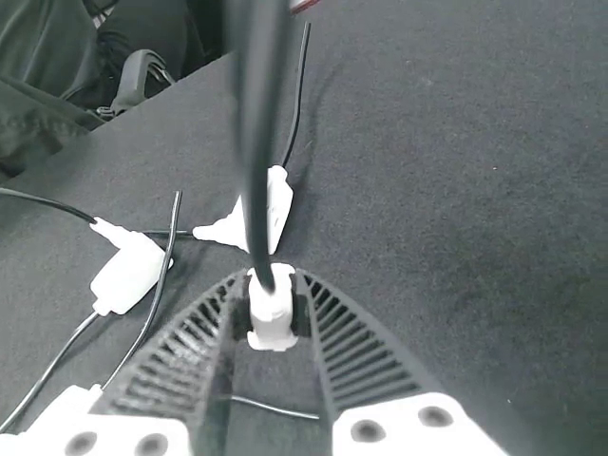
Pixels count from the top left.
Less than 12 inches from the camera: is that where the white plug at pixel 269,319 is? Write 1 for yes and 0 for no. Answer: 1
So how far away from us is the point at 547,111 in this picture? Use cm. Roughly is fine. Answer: around 24 centimetres
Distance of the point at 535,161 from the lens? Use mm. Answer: around 223 millimetres
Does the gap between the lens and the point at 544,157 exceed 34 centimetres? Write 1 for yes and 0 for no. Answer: 0
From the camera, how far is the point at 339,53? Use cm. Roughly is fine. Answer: around 33 centimetres
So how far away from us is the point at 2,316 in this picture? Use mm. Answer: around 313 millimetres
